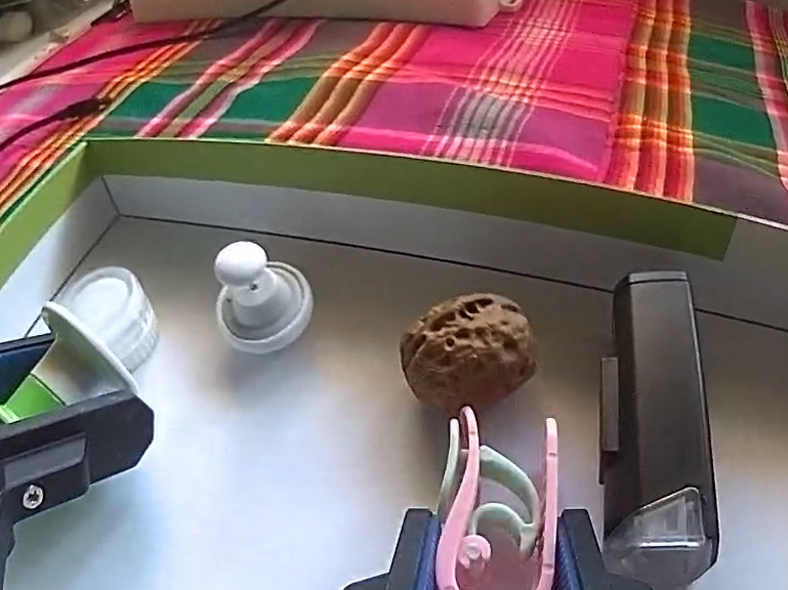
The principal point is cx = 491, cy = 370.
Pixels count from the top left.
in camera coordinates (x right, y down, z forward), what is the position of the pink-and-mint clip? use cm.
=> [-0.3, 3.6, 10.8]
Give the position of the brown wrinkled walnut in the camera frame (x right, y down, z forward), in cm.
=> [-0.4, -0.4, 13.2]
